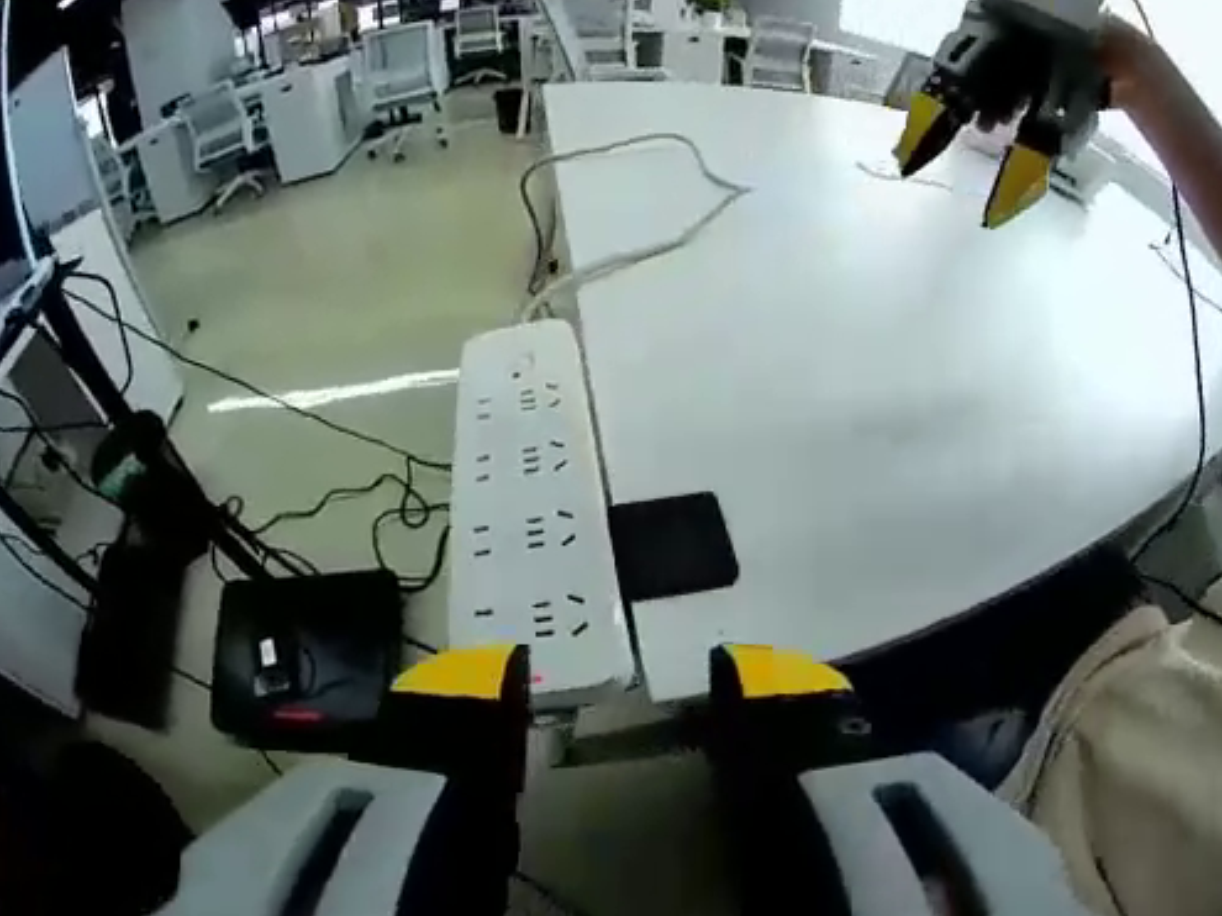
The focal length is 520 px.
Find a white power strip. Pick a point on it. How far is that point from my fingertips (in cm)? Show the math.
Where the fingertips would meet: pixel (600, 605), depth ≈ 12.4 cm
White power strip: pixel (534, 578), depth ≈ 21.0 cm
Ahead = object depth - fingertip depth = 21.0 - 12.4 = 8.6 cm
Right of the fingertips ≈ -3.0 cm
Down from the fingertips ≈ 2.3 cm
Distance = √(ahead² + right² + down²) = √(8.6² + (-3.0)² + 2.3²) = 9.4 cm
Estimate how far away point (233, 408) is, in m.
1.340
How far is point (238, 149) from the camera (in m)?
2.454
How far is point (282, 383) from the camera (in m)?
1.422
